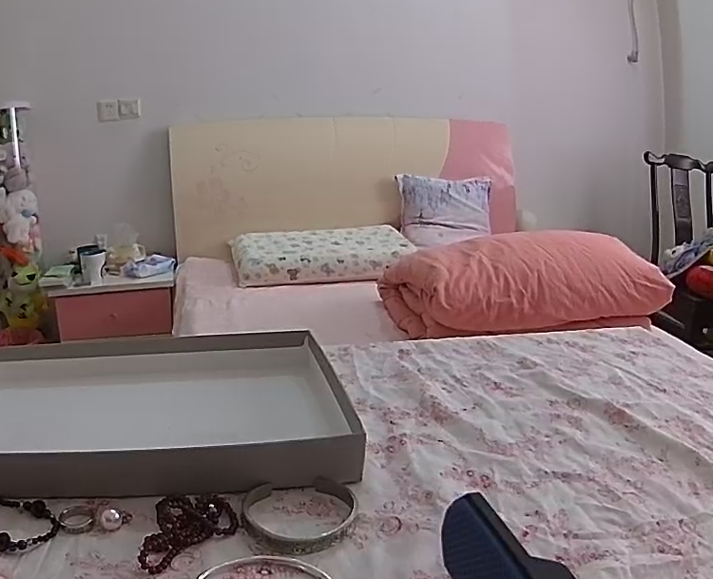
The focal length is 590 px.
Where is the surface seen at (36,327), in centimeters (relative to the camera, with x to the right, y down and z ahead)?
(-121.5, 13.6, 200.7)

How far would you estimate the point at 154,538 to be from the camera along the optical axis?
28.1 cm

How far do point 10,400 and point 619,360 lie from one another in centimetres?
58.6

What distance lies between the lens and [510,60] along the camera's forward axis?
254.8 cm

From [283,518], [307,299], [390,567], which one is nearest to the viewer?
[390,567]

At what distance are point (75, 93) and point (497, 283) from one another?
178.6cm

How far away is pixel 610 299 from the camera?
1354mm

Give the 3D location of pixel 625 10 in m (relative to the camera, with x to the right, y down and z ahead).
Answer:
(1.535, -1.469, 2.674)

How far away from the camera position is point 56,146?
210.1 cm

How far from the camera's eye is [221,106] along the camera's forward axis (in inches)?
88.79

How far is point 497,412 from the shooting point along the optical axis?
45.5 cm

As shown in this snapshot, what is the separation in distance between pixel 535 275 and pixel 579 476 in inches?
40.87

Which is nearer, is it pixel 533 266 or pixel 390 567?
pixel 390 567

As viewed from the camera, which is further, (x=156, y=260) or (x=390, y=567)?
(x=156, y=260)

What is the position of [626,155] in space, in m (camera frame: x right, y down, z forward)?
(1.470, -0.707, 2.834)

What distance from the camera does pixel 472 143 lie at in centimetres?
249.8

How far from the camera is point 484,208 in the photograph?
244.2 cm

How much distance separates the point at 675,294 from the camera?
7.203 feet

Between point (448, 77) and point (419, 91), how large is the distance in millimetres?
160

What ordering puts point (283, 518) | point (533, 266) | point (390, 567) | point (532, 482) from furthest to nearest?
point (533, 266)
point (532, 482)
point (283, 518)
point (390, 567)

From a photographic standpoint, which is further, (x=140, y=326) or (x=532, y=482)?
(x=140, y=326)

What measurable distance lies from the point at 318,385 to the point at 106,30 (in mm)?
2162

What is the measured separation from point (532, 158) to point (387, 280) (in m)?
1.343
